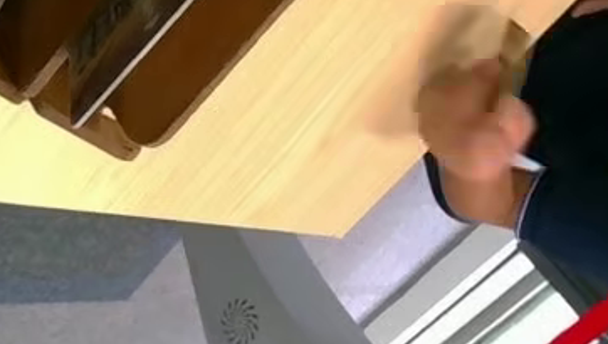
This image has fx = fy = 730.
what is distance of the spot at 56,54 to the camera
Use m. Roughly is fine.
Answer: 0.16
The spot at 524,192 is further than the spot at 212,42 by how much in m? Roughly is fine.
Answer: 0.55
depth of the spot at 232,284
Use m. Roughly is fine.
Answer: 1.22
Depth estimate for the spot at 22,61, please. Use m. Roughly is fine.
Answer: 0.17
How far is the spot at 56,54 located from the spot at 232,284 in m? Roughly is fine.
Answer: 1.08
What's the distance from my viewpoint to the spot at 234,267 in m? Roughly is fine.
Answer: 1.22
